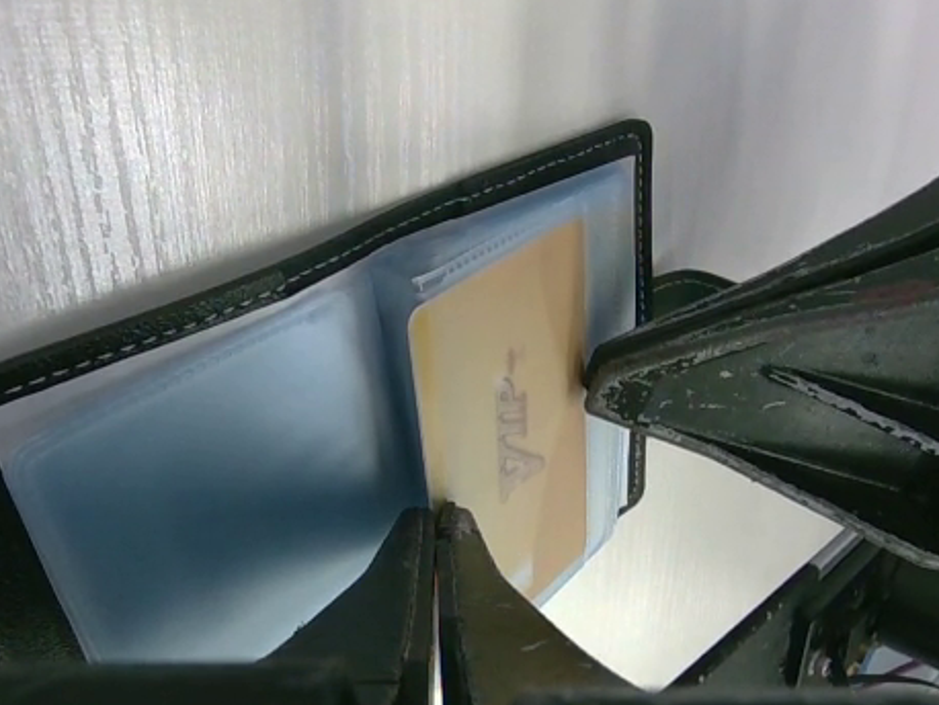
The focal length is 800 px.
<question>Measure how far the card holder located at (156, 486) is from the gripper's fingertips. Measure in cm.</question>
<answer>5.3</answer>
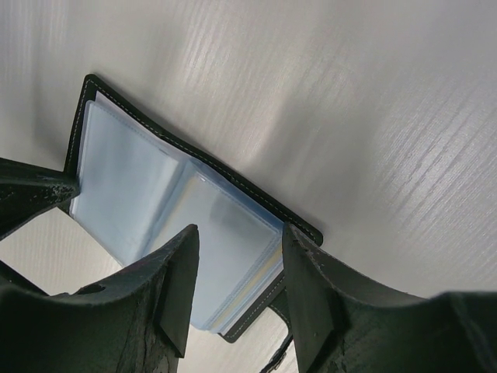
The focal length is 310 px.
<question>Measure how far the card holder located at (149, 184) is from the gripper's fingertips. Measure in cm.</question>
<answer>6.3</answer>
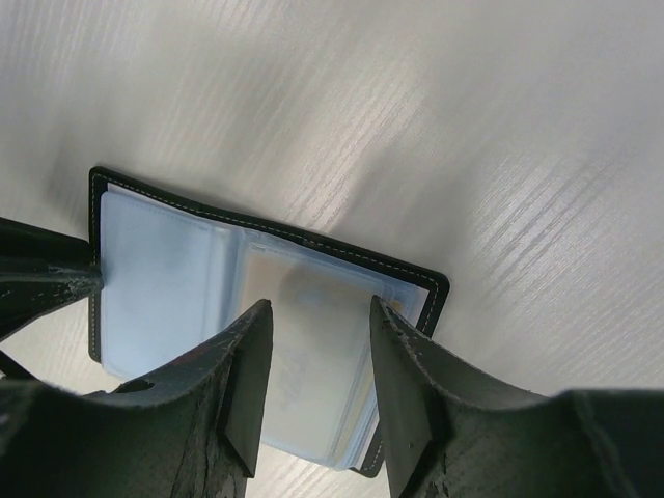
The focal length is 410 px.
<question>Measure how far the card holder located at (183, 261) is from the gripper's fingertips. Measure in cm.</question>
<answer>6.6</answer>
